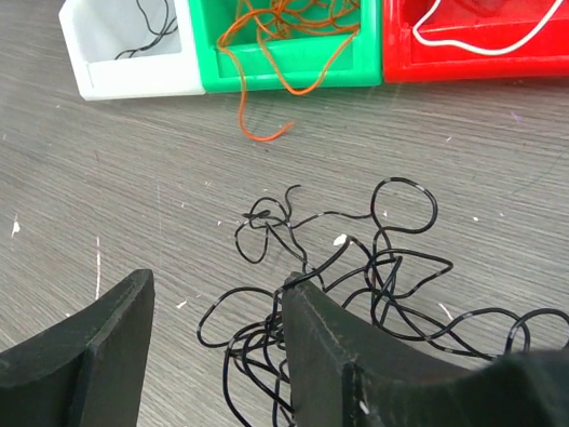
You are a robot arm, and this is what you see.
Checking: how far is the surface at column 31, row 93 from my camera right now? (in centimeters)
Approx. 45.3 cm
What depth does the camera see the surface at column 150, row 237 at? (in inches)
Approx. 12.5 in
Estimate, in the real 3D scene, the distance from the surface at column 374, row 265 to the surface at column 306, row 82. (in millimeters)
Approx. 117 mm
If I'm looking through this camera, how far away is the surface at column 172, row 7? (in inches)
Approx. 16.4 in
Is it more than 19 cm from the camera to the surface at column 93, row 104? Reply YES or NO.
YES
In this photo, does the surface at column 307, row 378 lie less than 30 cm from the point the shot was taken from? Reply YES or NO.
YES
